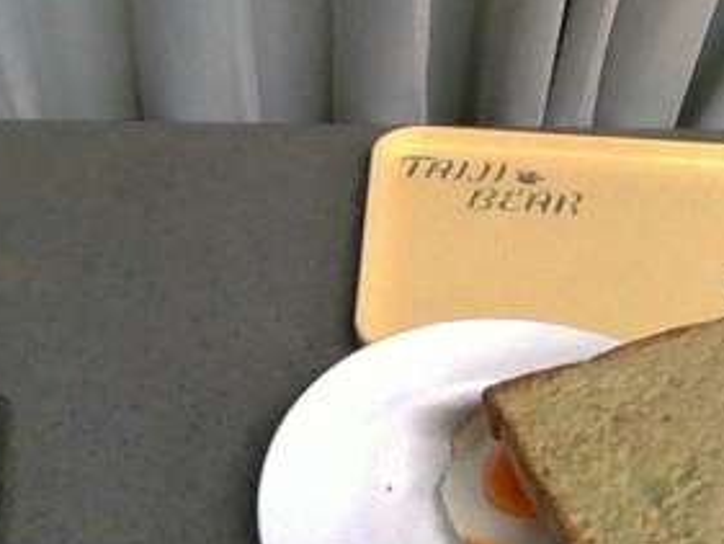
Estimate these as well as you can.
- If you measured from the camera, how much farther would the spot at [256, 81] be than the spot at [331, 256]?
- 116 mm.
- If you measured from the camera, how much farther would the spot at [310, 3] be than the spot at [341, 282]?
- 118 mm.
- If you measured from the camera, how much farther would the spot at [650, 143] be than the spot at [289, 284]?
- 108 mm.
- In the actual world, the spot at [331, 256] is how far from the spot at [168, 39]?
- 186 mm.
